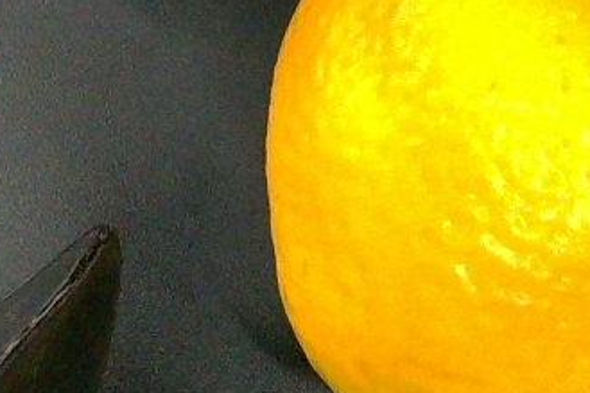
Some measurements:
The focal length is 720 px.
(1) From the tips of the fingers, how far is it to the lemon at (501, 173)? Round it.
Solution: I'd put it at 3cm.
